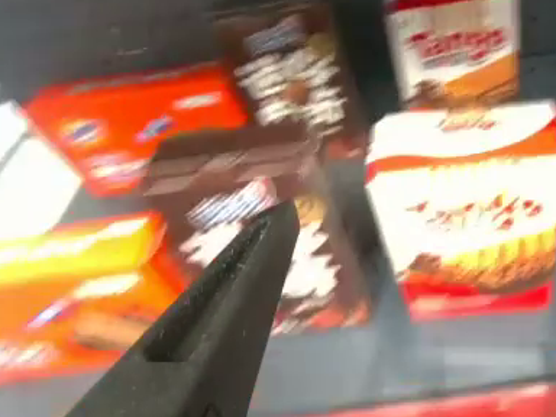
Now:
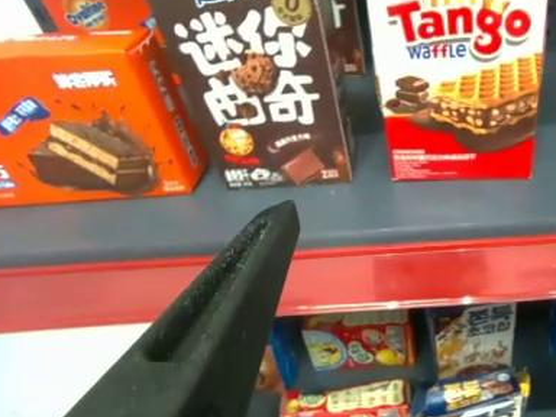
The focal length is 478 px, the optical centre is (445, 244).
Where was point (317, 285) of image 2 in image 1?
out of view
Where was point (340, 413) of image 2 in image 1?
out of view
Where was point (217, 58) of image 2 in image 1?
hidden
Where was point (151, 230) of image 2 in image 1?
hidden
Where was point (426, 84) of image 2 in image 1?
[441, 256]
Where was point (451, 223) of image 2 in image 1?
[474, 377]
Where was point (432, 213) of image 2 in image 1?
[455, 363]
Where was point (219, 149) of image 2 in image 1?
hidden
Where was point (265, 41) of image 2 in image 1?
hidden
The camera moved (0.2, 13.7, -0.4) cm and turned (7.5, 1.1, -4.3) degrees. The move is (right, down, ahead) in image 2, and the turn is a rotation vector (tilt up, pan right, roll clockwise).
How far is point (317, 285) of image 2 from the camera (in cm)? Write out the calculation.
Match in image 1: out of view, so can't triangulate
Estimated depth ≈ 29.0 cm
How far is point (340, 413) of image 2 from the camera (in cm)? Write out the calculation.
Match in image 1: out of view, so can't triangulate
Estimated depth ≈ 56.1 cm
